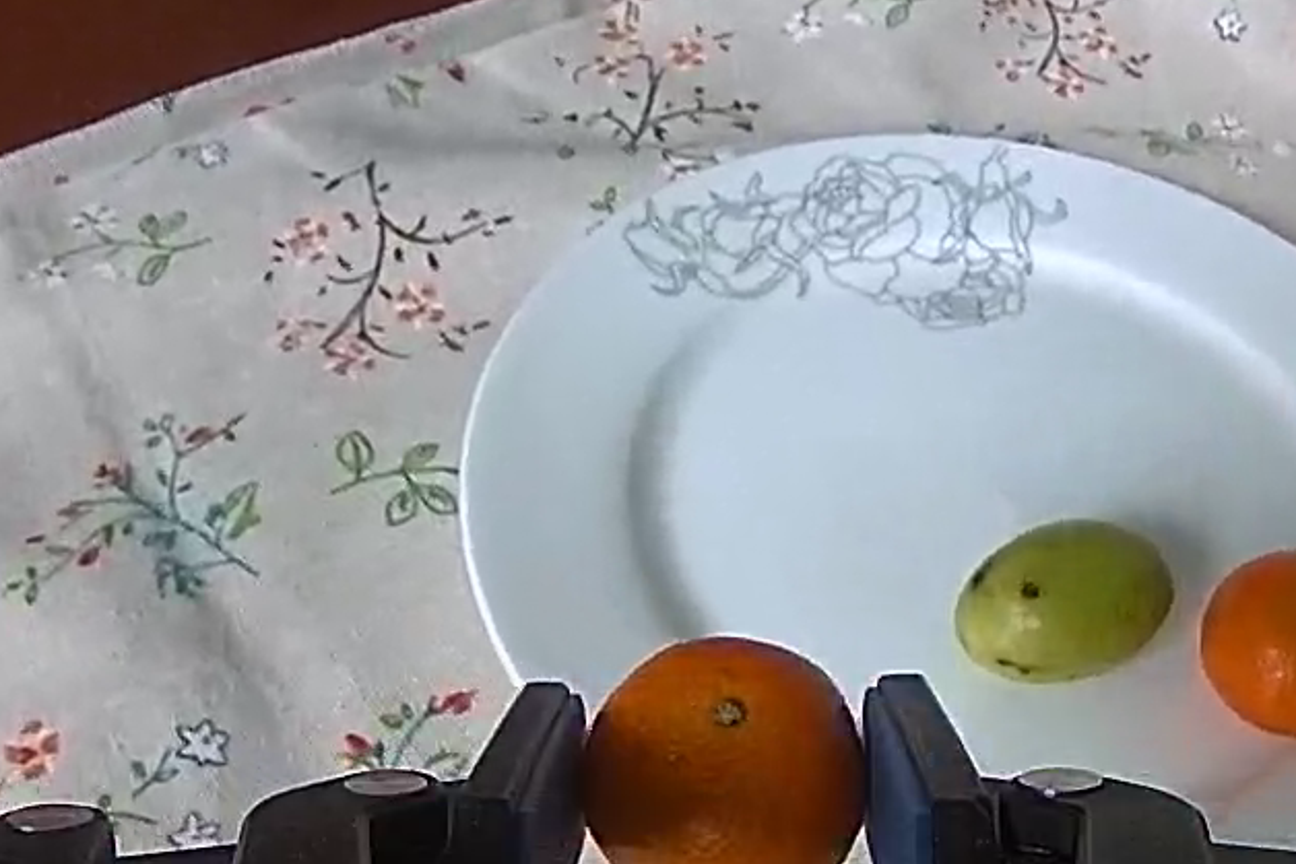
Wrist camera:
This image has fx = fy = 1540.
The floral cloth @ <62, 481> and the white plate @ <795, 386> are 15 centimeters apart.
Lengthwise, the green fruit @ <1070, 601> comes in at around 4 centimeters.
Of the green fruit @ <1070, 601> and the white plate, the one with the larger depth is the white plate.
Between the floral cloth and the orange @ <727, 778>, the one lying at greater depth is the floral cloth.
